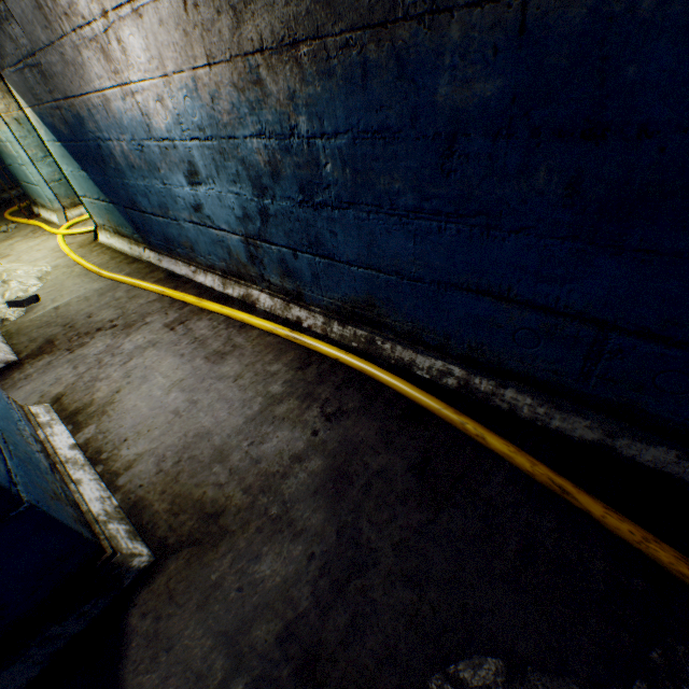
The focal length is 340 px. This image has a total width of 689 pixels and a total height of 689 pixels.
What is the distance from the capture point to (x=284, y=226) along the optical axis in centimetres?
218

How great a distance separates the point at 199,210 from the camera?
9.05ft

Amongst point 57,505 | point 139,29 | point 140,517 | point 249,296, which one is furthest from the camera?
point 249,296

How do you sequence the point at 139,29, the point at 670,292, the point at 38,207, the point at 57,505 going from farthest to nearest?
1. the point at 38,207
2. the point at 139,29
3. the point at 57,505
4. the point at 670,292

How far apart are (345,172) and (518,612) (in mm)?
1905

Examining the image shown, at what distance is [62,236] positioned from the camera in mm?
5328

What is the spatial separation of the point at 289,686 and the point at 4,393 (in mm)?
2220

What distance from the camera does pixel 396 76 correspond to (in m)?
1.25

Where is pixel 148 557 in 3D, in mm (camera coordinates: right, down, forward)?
(-845, 915, 1482)

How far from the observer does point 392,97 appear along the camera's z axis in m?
1.30

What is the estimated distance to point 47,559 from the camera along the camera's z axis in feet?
4.06

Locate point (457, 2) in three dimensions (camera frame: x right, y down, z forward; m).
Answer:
(0.33, -1.02, 1.02)

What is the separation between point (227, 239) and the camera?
275 cm

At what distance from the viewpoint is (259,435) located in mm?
1943

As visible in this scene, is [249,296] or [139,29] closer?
[139,29]

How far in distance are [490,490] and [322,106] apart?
1845mm

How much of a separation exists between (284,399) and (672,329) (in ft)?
5.90

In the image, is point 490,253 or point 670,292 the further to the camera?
point 490,253

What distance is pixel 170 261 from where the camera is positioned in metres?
3.75

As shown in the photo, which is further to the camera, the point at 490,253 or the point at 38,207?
the point at 38,207

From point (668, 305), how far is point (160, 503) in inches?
89.3

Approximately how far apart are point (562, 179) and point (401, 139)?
2.02ft

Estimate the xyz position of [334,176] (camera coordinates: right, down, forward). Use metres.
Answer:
(-0.05, -0.83, 1.70)
